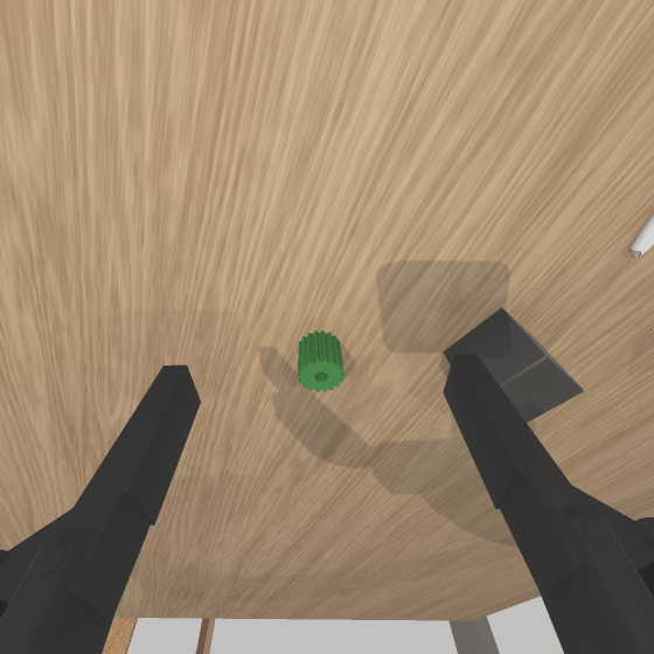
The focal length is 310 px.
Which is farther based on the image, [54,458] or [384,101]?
[54,458]

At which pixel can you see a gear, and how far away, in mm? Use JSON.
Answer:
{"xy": [320, 359], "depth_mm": 146}

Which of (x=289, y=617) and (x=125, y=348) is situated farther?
(x=289, y=617)

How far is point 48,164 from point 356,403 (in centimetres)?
18.3

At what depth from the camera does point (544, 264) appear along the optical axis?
0.478 feet

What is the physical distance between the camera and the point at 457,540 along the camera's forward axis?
14.32 inches

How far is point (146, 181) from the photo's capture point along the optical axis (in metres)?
0.114

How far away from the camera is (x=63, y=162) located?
109 millimetres

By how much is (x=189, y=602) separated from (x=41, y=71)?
61.2 cm

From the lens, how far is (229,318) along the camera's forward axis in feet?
0.504

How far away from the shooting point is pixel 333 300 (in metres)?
0.151

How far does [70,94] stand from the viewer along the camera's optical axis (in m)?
0.098

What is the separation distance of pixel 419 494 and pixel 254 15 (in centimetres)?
33.2

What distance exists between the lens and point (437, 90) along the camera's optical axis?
0.103 m

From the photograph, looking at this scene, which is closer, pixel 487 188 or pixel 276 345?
pixel 487 188

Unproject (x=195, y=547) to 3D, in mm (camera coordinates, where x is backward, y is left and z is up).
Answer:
(-328, 140, -235)

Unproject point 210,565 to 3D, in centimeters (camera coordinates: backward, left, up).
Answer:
(-36.6, 13.8, -28.3)

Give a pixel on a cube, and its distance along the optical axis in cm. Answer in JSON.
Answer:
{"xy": [517, 364], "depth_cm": 13.7}

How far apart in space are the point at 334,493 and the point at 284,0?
0.999 ft
